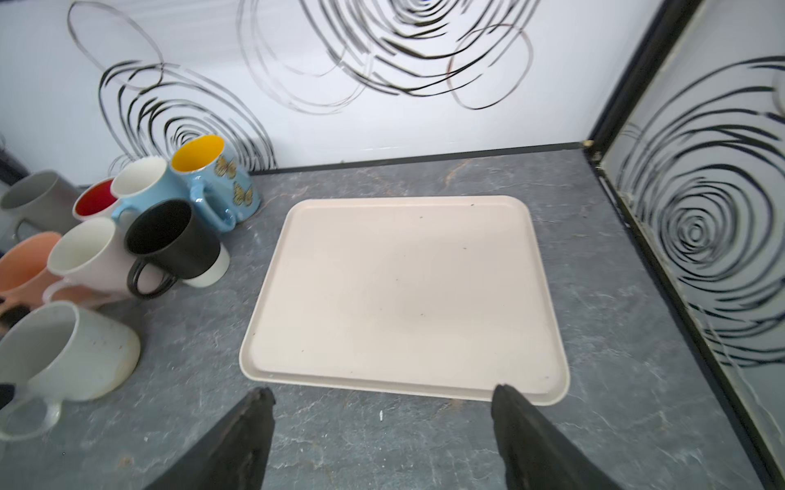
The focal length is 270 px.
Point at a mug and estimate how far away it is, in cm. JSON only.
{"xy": [173, 243], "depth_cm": 33.7}
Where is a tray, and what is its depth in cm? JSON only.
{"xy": [404, 300], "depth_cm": 36.4}
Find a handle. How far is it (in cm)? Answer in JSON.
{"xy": [135, 272], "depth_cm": 33.8}
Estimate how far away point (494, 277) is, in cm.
36.5
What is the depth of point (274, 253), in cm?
41.8
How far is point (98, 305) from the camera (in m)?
0.417
